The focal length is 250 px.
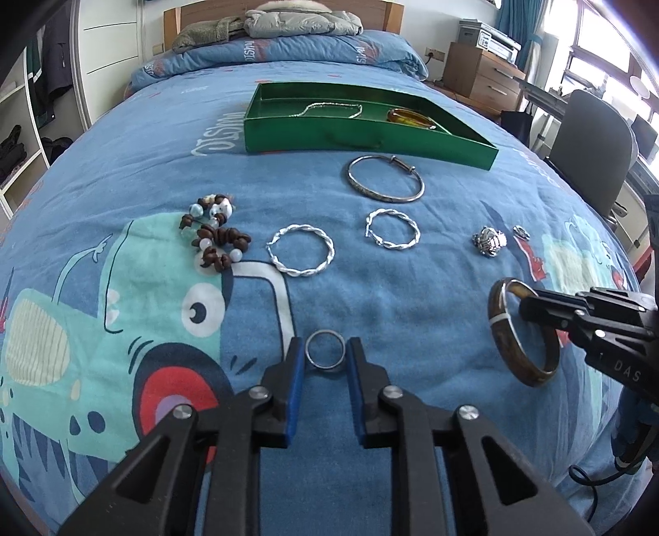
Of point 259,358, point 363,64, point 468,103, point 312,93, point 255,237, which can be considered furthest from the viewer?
point 468,103

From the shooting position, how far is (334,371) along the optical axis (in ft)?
0.39

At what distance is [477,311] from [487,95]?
6.447ft

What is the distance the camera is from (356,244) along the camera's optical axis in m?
0.16

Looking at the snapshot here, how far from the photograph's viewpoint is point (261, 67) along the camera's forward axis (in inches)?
26.98

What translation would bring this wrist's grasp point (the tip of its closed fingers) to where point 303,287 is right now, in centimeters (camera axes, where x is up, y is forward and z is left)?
(2.9, 1.3, 1.2)

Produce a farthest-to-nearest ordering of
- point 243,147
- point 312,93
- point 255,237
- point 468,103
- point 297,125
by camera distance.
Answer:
1. point 468,103
2. point 312,93
3. point 243,147
4. point 297,125
5. point 255,237

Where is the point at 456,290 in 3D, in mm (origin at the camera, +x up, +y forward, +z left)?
(-8, 148, -84)

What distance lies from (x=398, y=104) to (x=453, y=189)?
0.28m

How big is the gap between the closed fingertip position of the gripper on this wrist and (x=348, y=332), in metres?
0.01

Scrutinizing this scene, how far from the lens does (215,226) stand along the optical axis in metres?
0.15

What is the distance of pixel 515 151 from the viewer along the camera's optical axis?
0.38 meters

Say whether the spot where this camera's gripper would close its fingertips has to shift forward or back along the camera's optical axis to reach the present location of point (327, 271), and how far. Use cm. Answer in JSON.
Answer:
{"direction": "forward", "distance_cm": 2.0}

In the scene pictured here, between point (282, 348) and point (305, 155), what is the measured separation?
179 millimetres

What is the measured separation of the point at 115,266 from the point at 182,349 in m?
0.09

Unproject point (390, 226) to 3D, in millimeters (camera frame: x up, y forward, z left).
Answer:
(37, 173, -46)

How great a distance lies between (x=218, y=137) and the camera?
0.24m

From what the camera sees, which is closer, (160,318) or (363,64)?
(160,318)

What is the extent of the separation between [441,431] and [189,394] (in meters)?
0.11

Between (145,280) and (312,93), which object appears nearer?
(145,280)

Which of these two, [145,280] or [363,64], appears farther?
[363,64]

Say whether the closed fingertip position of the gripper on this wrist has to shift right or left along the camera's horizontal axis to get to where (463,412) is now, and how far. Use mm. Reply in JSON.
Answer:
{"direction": "right", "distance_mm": 43}

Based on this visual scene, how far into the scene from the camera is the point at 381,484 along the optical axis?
0.09 m

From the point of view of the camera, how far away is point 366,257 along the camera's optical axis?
0.16 m

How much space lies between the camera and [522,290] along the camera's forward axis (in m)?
0.13

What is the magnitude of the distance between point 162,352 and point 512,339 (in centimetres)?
18.5

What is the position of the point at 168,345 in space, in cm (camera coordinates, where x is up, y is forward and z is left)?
(-3.7, 11.6, 8.6)
